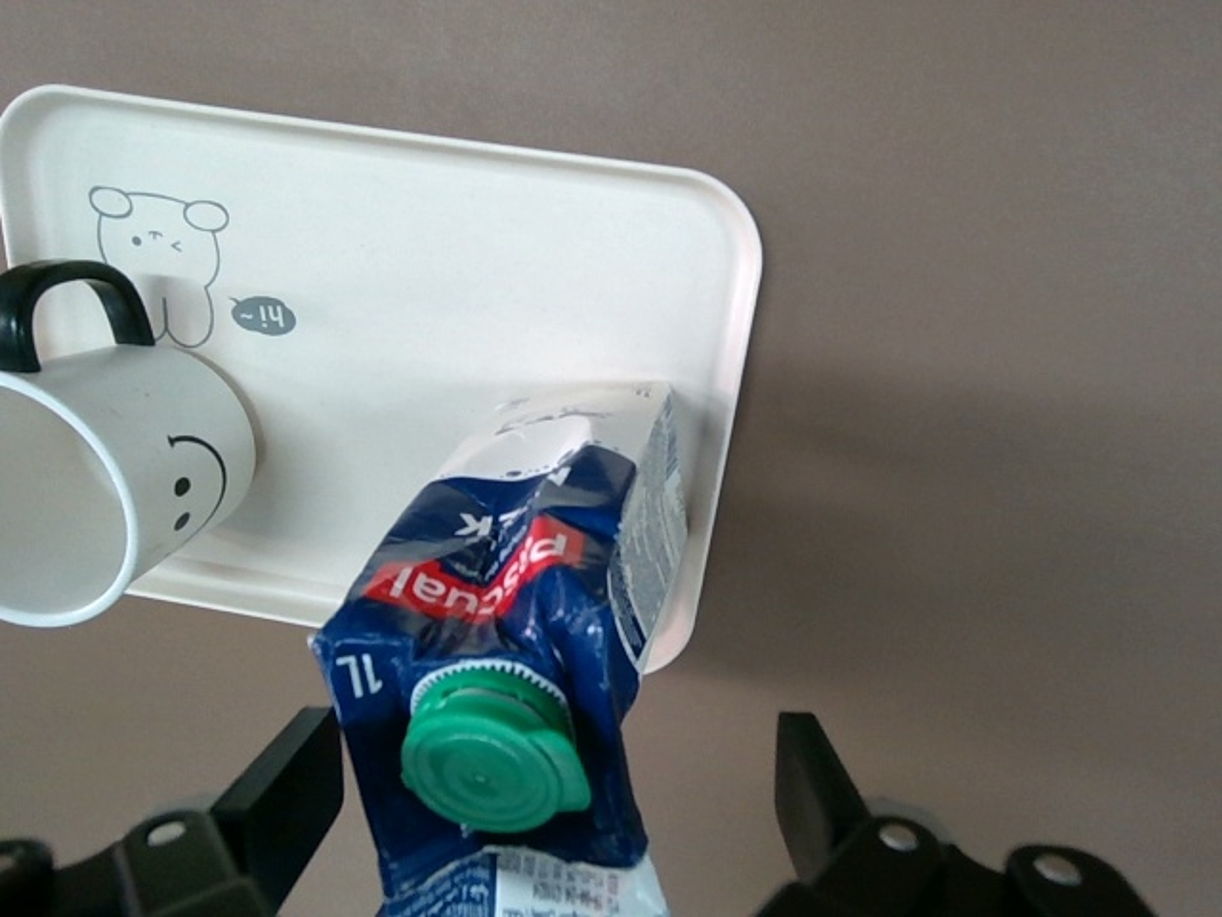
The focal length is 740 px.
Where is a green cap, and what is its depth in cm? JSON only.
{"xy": [489, 759], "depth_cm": 13.1}
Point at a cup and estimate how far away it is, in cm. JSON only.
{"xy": [125, 438], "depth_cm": 25.4}
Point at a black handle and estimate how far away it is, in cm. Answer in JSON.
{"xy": [23, 285], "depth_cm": 24.9}
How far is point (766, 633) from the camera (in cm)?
34.0
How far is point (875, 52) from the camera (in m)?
0.263
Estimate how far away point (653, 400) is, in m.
0.285
